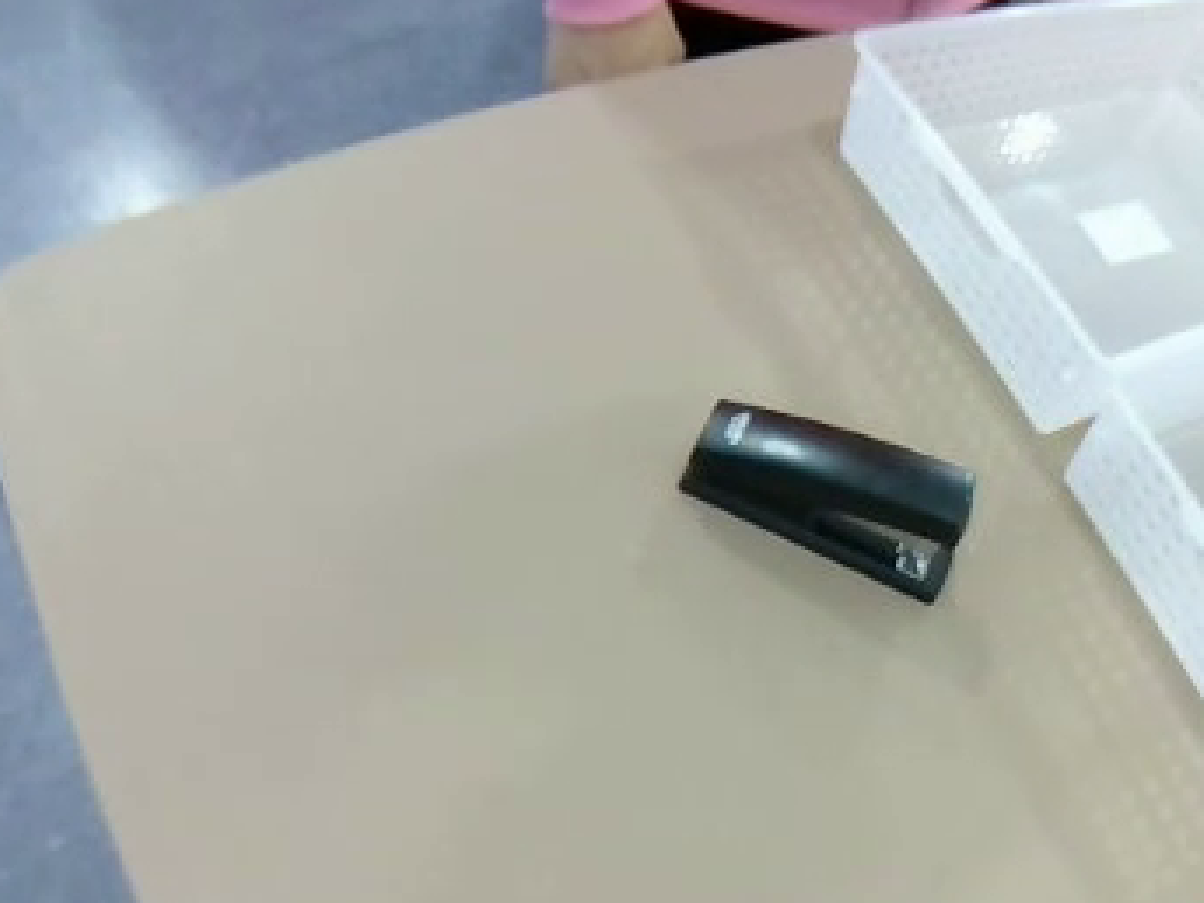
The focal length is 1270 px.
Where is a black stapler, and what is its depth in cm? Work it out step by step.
Location: (873, 505)
Edge pixels: (701, 437), (958, 540)
Span in the image = sqrt((958 - 701)**2 + (540 - 437)**2) = 277 px
True span ~ 11.0 cm
Distance = focal length * true span / span in the image = 1270 * 11.0 / 277 = 50.4 cm
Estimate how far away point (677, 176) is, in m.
0.609
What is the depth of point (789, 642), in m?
0.516
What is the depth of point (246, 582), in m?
0.485
